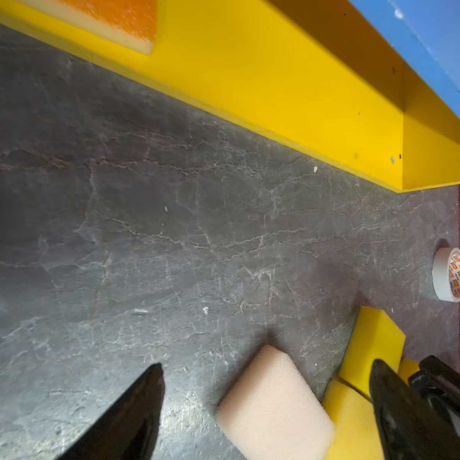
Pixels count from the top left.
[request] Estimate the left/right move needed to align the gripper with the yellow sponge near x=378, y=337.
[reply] Best guess: 5.2 inches right.
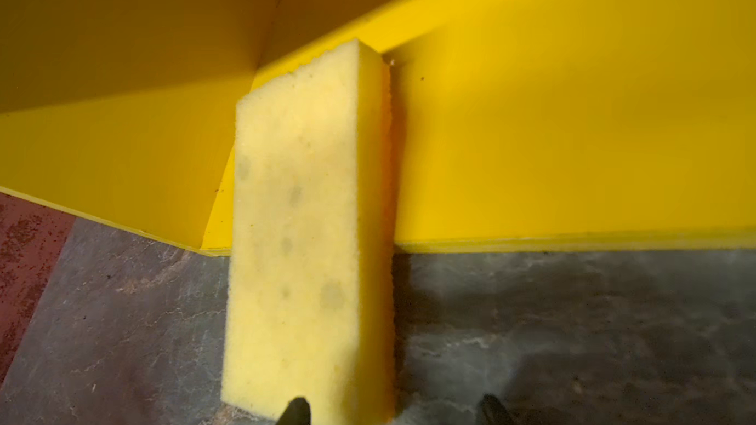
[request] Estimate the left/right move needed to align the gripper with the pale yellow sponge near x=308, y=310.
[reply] Best guess: 0.9 inches left.
